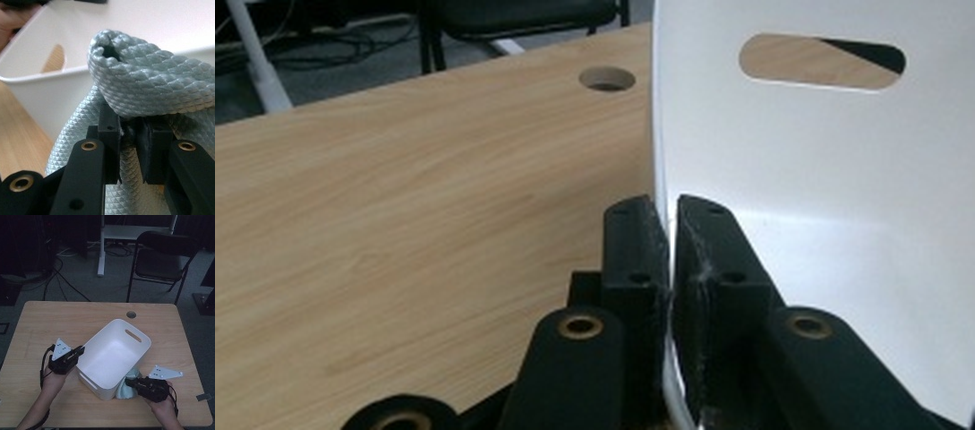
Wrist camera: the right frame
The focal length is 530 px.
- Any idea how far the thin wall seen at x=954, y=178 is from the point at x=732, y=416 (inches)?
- Close to 10.3 in.
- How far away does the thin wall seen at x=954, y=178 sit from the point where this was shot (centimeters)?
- 27.3 cm from the camera.
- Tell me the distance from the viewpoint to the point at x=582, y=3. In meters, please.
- Approximately 1.084 m.
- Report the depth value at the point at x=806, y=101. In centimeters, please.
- The camera is 27.8 cm from the point at x=806, y=101.
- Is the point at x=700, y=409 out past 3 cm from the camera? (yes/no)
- yes
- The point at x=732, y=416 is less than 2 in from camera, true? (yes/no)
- no
